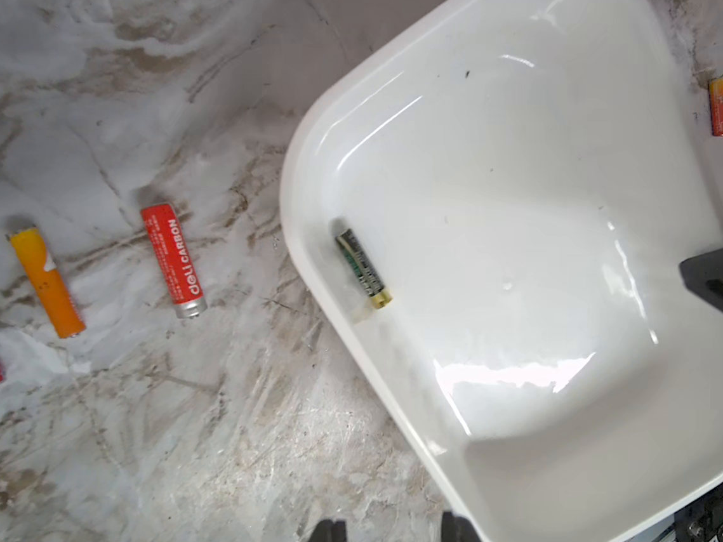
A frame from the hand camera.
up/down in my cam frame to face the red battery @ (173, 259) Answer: up
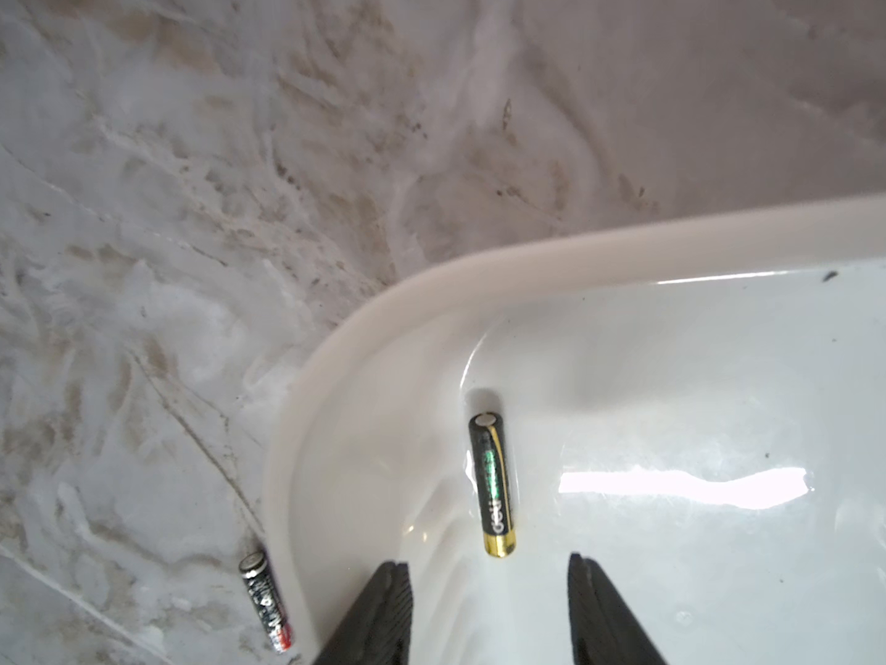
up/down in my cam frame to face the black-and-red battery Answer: down
